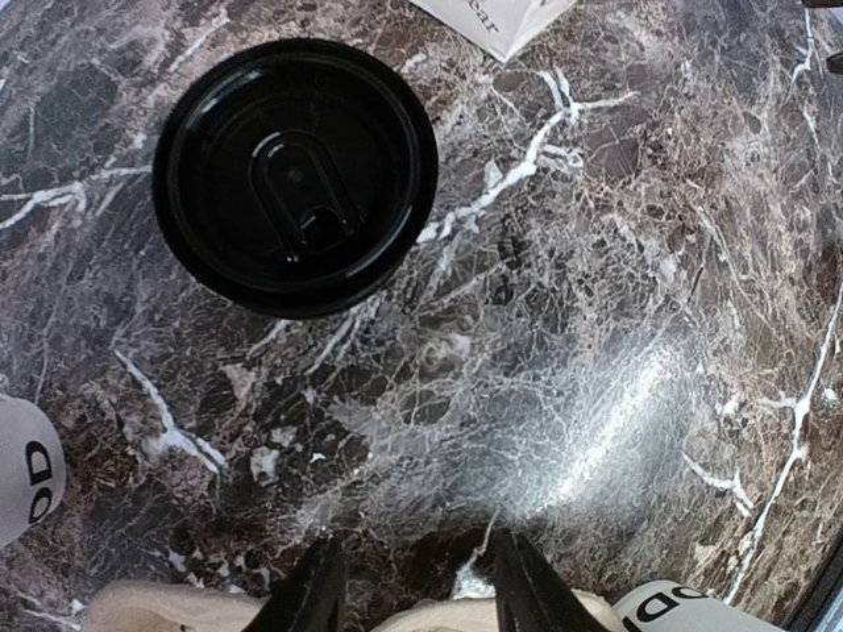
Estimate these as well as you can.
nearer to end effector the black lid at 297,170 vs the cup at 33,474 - the black lid
